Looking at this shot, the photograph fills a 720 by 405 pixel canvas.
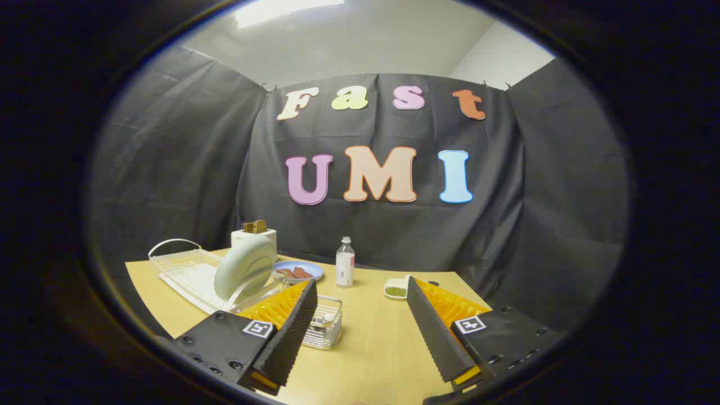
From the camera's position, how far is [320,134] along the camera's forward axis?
3.022 feet

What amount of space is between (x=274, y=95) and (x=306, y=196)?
3.091 ft

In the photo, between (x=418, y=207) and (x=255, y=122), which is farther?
(x=255, y=122)

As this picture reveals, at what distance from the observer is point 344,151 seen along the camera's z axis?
2.948 feet

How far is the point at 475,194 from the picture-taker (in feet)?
2.462

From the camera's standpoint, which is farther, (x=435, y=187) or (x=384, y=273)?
(x=435, y=187)

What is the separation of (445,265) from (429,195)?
38.5 cm

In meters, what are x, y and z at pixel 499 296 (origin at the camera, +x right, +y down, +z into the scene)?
(0.669, 0.499, 0.635)

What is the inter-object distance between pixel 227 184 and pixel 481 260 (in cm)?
147.8

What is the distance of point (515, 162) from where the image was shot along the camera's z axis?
656 mm

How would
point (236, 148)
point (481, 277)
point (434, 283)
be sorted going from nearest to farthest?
point (434, 283), point (481, 277), point (236, 148)

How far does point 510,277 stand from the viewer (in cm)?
61.7

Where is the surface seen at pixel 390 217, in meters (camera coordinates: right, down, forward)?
(0.116, 0.044, 0.865)

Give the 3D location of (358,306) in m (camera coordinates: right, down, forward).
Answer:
(-0.022, 0.301, 0.434)

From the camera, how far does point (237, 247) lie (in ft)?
0.889

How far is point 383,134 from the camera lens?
2.819ft

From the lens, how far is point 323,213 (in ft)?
3.095

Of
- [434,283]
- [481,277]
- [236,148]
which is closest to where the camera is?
[434,283]

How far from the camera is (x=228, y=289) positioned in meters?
0.221

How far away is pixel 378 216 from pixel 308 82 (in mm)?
1142

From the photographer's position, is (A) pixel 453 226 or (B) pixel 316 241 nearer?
(A) pixel 453 226

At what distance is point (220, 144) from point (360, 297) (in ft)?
3.828

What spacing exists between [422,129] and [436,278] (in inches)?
31.36
